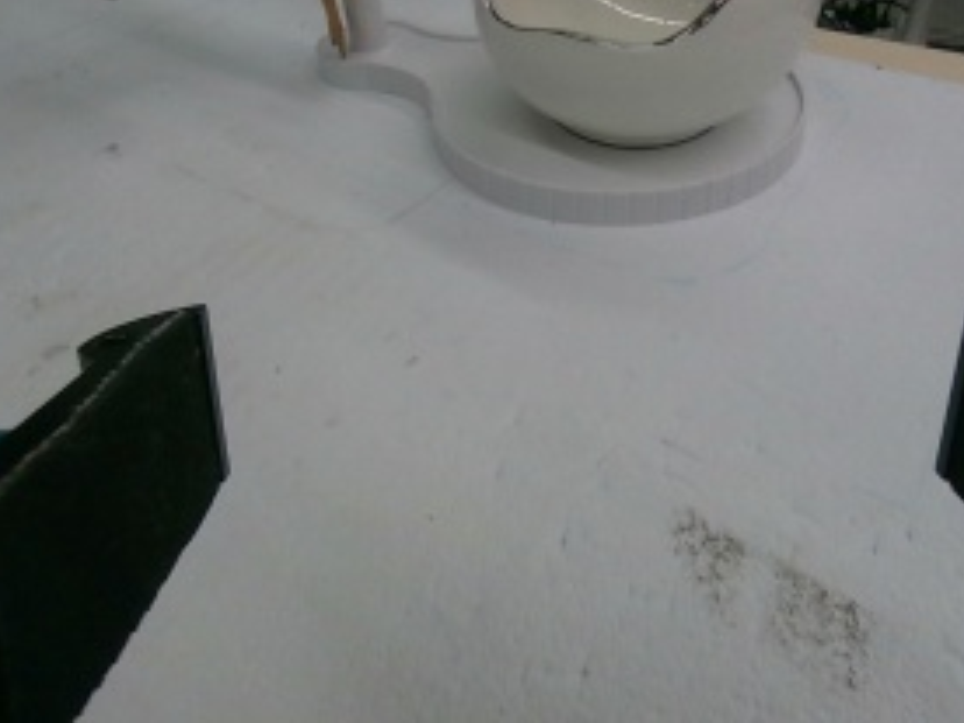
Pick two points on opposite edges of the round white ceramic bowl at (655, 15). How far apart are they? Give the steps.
Real span ~ 12.2 cm
Endpoints: (476, 15), (815, 15)
Span in pixels = 815 - 476 = 339 px
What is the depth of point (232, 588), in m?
0.193
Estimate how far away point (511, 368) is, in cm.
24.3
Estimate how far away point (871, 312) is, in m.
0.251
